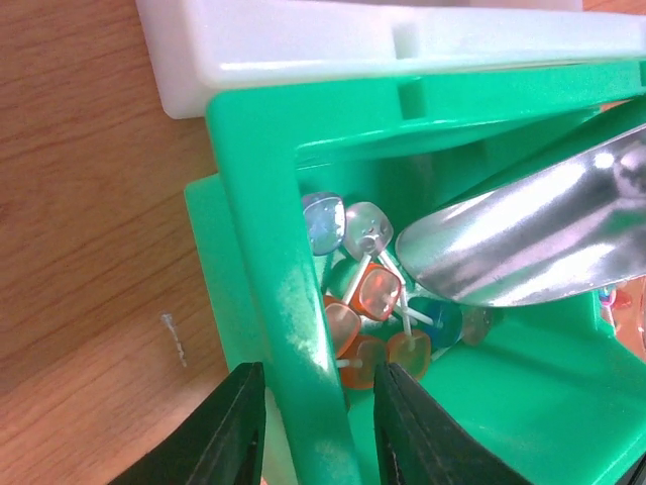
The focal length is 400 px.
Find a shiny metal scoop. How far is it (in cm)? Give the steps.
Position in the image: (555, 234)
Edges: (518, 181), (566, 295)
Size in pixels = √((566 - 518)² + (295 - 181)²) = 124 px
Physical size ≈ 4.8 cm
Depth = focal length · physical size / size in pixels = 400 · 4.8 / 124 = 15.5 cm
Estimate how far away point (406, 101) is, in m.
0.08
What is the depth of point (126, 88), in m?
0.12
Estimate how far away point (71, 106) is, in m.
0.11
